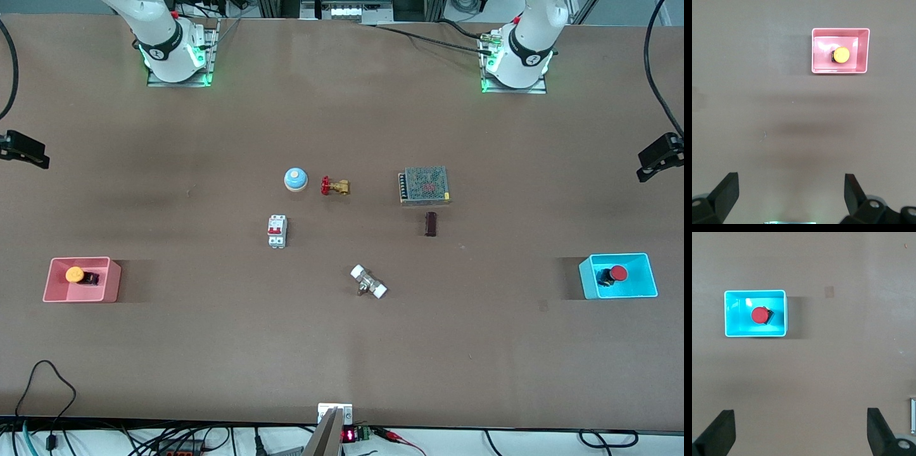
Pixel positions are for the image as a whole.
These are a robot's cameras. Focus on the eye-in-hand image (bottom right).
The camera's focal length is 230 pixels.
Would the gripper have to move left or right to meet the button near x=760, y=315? Easy: left.
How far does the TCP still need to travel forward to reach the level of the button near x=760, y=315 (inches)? Something like 13.6 inches.
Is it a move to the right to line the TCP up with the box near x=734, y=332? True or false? False.
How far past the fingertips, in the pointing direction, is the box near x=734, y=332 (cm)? I'd say 38.8 centimetres.
